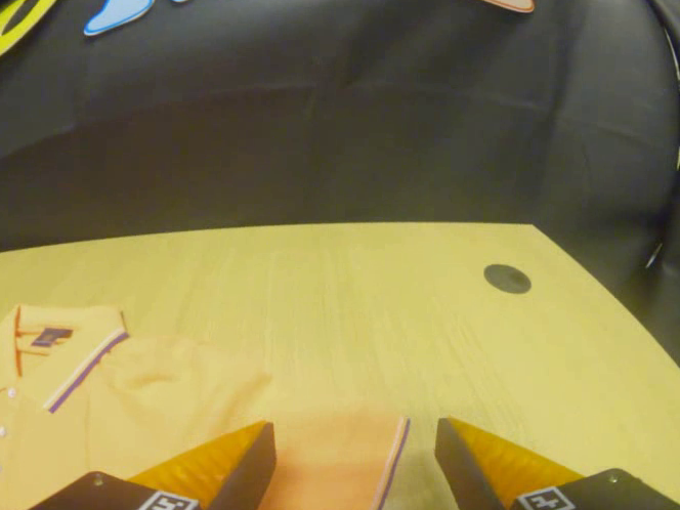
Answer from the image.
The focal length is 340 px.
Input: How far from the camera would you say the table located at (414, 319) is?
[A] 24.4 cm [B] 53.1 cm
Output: [A]
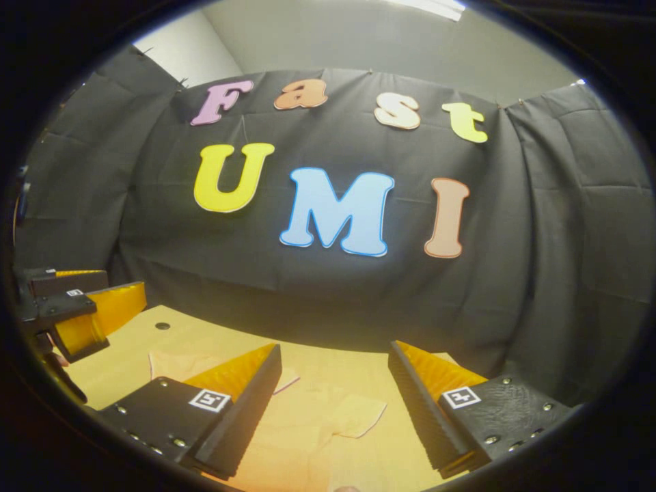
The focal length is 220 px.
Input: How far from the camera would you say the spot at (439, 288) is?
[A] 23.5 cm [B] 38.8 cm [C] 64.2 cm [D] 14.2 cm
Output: [C]
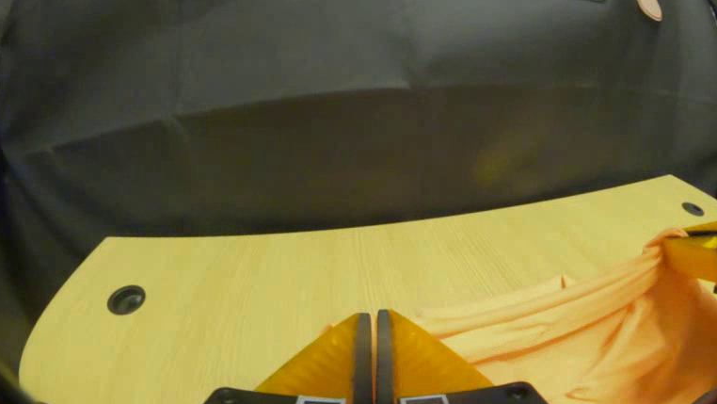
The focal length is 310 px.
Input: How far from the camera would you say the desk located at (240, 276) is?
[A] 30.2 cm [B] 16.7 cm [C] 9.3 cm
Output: [A]
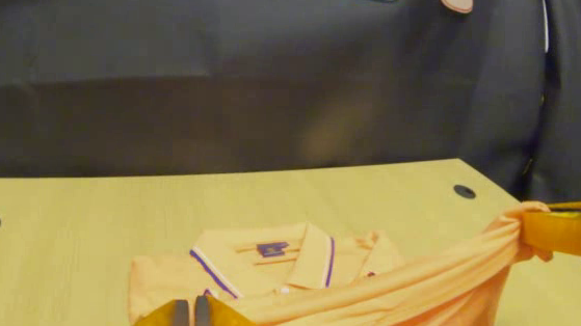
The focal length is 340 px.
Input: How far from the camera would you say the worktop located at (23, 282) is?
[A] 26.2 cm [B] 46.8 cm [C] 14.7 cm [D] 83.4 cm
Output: [A]
